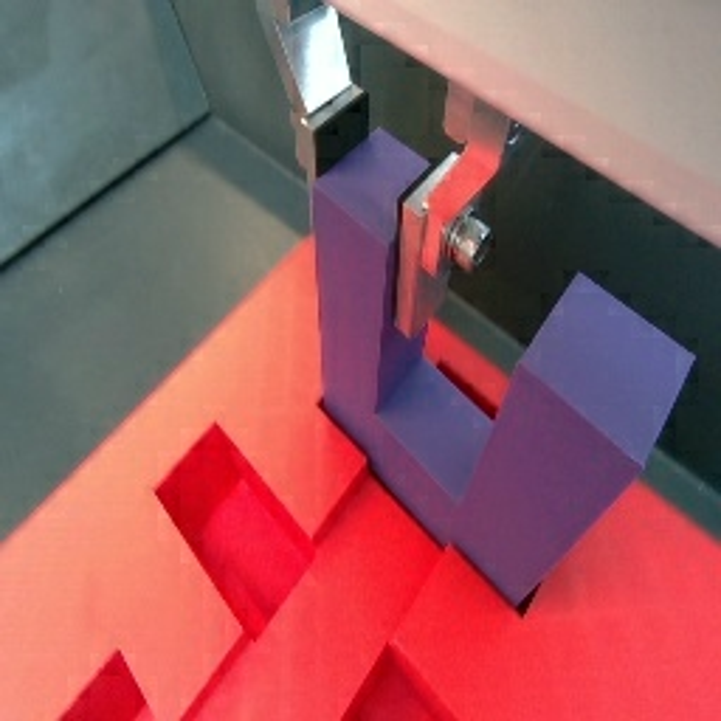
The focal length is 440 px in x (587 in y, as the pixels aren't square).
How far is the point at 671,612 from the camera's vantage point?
0.493ft

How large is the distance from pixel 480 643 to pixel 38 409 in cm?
27.5

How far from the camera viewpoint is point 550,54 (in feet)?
0.211

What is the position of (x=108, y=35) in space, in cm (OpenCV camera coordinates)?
(-20.9, -20.9, 37.2)

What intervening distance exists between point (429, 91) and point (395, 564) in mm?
196

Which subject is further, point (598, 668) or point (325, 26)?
point (598, 668)

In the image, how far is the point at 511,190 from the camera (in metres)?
0.245

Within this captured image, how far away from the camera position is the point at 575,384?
0.339 ft

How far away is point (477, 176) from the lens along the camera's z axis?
4.23 inches

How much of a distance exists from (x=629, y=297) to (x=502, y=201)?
7.6 cm

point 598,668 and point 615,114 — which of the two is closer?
point 615,114

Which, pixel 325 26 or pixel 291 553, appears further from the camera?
pixel 291 553

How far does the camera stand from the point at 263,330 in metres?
0.220

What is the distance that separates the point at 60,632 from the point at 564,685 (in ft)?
0.587

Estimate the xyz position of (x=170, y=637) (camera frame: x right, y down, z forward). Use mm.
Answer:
(-66, 76, 158)

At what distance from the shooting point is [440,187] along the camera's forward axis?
0.363ft

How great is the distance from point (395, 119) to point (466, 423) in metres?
0.169

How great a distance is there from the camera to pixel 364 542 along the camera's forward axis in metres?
0.178

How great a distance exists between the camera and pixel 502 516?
141 mm

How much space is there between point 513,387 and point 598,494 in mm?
28

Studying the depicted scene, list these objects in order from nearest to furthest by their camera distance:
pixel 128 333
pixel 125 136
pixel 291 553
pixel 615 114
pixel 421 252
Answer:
1. pixel 615 114
2. pixel 421 252
3. pixel 291 553
4. pixel 128 333
5. pixel 125 136

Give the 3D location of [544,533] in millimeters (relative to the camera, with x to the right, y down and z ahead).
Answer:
(57, 39, 129)

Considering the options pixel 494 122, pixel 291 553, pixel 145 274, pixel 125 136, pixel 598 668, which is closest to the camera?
pixel 494 122
